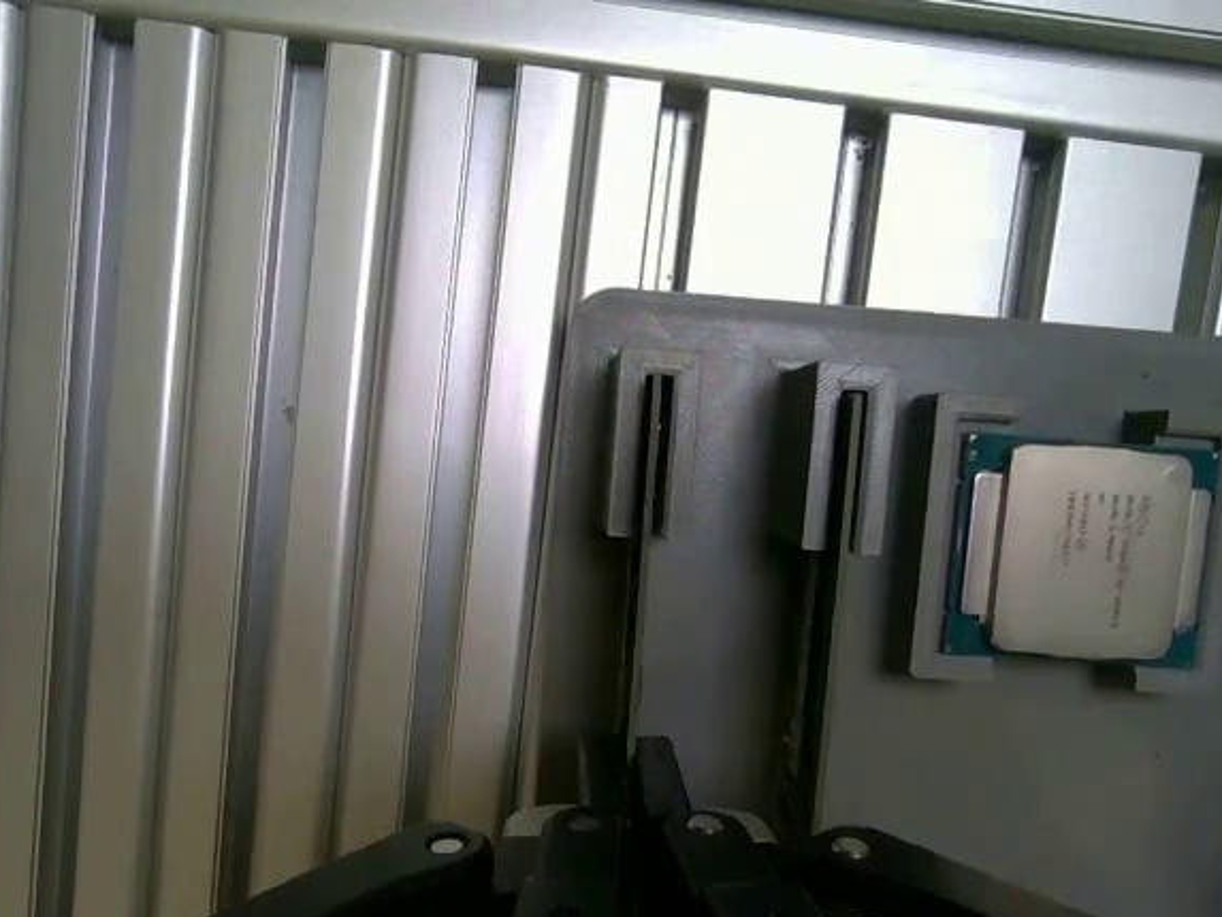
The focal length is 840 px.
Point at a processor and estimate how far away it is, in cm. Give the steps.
Pixel: (1080, 542)
Edges: (954, 542), (1203, 560)
Apparent size = sqrt((1203 - 954)^2 + (560 - 542)^2) = 250 px
Actual size ≈ 5.2 cm
Depth = focal length * actual size / apparent size = 840 * 5.2 / 250 = 17.5 cm
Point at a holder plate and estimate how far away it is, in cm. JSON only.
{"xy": [728, 640], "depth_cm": 17.8}
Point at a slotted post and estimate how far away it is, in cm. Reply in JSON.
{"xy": [642, 438], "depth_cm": 15.6}
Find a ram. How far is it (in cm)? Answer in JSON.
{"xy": [632, 619], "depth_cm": 16.5}
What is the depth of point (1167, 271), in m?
0.182
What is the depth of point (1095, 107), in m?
0.180
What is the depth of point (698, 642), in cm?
17.8
